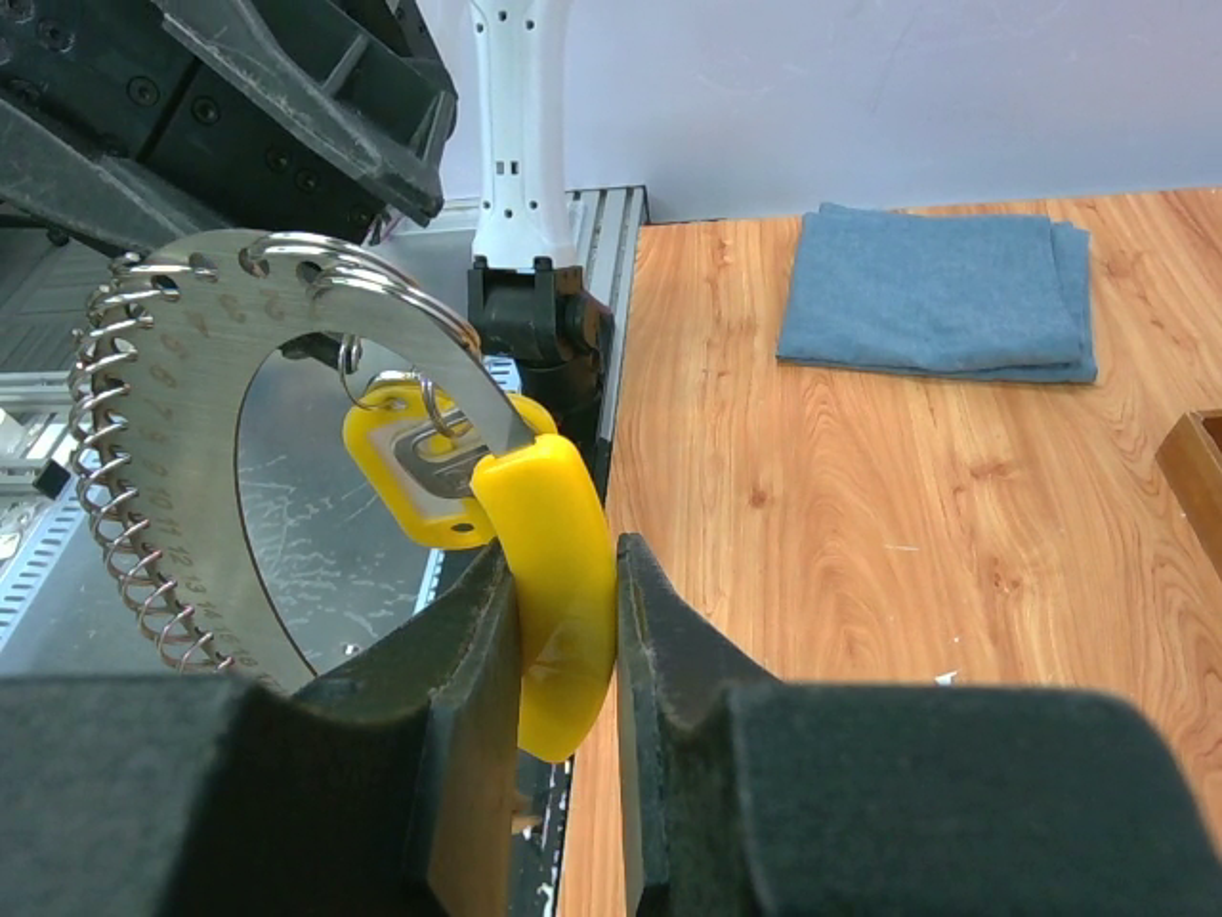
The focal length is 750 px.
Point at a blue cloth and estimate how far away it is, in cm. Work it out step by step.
Location: (961, 297)
Endpoints: (791, 286), (1088, 302)
Size in the image = √((1088 - 791)² + (302 - 286)²) = 297 px
Actual size ≈ 23.6 cm
Distance from the camera = focal length × actual size / size in the image = 750 × 23.6 / 297 = 59.6 cm
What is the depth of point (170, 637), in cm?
14.2
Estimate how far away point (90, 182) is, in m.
0.139
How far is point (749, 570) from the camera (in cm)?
51.9
